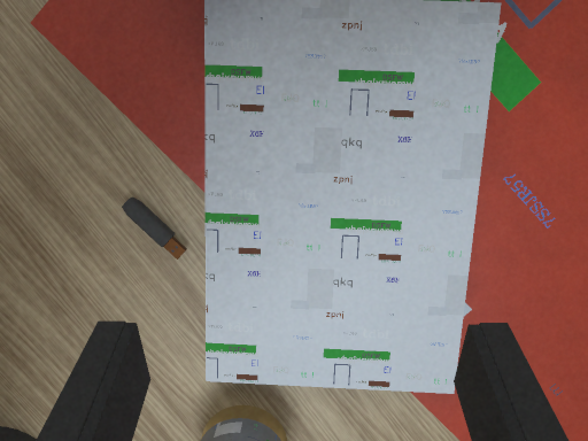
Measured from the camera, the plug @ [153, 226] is 310 mm away.
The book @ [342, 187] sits 298 mm from the camera.
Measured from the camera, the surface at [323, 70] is 283 mm away.
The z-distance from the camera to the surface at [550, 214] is 309 mm.
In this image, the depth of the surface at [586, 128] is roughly 297 mm.
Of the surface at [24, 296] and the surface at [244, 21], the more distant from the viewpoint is the surface at [24, 296].
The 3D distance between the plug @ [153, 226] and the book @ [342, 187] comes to 118 mm.
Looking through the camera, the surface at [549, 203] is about 308 mm away.
